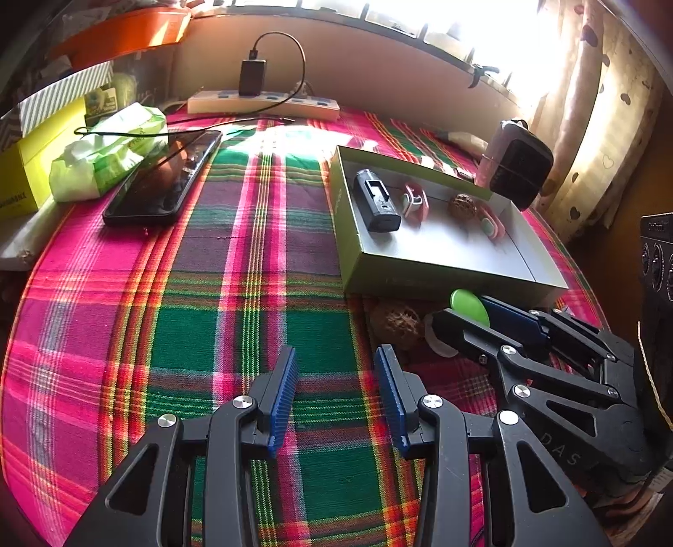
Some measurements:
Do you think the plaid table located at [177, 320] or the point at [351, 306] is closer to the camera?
the plaid table located at [177, 320]
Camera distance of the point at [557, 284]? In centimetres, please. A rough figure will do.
approx. 20 centimetres
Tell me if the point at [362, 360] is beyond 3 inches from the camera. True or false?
true
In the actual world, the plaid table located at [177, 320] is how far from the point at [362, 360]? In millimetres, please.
approx. 105 millimetres
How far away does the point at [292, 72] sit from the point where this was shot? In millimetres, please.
approx. 399 millimetres
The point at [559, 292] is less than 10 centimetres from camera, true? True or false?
false
